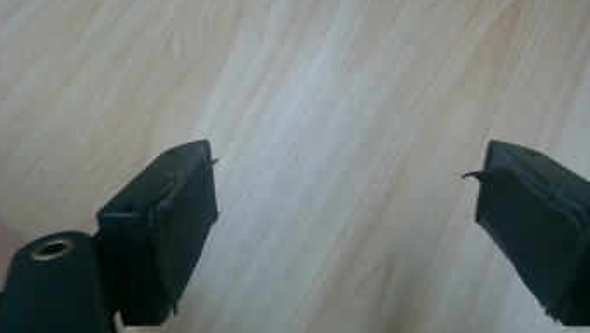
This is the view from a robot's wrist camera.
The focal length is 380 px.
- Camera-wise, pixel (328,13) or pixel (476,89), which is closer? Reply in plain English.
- Pixel (476,89) is closer.
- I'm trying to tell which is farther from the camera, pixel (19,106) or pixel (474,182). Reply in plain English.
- Pixel (19,106) is farther.
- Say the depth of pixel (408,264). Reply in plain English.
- Around 14.4 centimeters.
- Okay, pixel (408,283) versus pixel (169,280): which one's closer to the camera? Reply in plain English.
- Pixel (169,280), I think.
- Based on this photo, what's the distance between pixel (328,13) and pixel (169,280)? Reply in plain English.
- My estimate is 17.2 centimeters.
